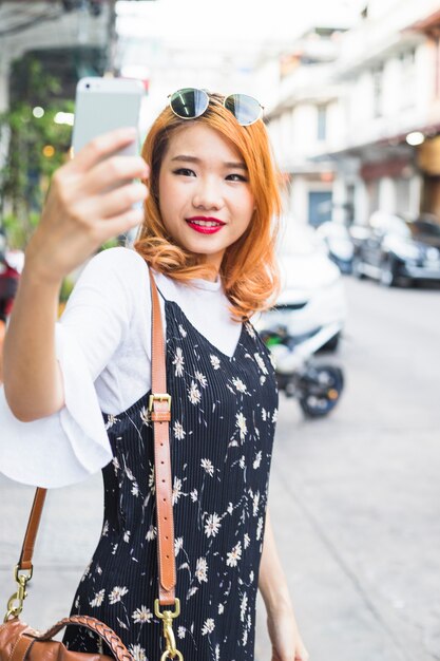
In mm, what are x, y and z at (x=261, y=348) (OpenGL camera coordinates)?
(82, -37, -1778)

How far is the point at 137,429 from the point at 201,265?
367 mm

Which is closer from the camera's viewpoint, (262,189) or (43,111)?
(262,189)

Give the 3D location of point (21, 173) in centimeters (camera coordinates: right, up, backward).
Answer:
(-251, 198, -1134)

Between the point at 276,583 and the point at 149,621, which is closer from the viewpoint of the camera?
the point at 149,621

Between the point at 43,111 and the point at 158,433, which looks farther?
the point at 43,111

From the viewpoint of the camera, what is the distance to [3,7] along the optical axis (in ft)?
40.8

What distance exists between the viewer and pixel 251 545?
1641 mm

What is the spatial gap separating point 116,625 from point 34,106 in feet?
43.2

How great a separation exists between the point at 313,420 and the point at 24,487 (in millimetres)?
2730

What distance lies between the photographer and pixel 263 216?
1.75 m

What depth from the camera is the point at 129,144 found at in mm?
967

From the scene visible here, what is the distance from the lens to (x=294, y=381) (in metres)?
6.83

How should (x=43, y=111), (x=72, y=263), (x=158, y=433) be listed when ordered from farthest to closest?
(x=43, y=111) > (x=158, y=433) > (x=72, y=263)

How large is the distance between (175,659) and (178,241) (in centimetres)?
72

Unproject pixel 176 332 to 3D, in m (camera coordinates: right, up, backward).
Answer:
(-0.07, 0.00, -1.48)

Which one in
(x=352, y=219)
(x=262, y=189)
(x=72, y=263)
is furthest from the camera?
(x=352, y=219)

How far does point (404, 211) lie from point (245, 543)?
101ft

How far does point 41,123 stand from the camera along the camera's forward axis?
11055 mm

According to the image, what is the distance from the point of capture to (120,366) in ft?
4.65

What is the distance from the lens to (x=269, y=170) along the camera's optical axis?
1667 mm

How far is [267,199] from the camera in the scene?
1705 mm

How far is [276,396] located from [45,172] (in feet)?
32.3
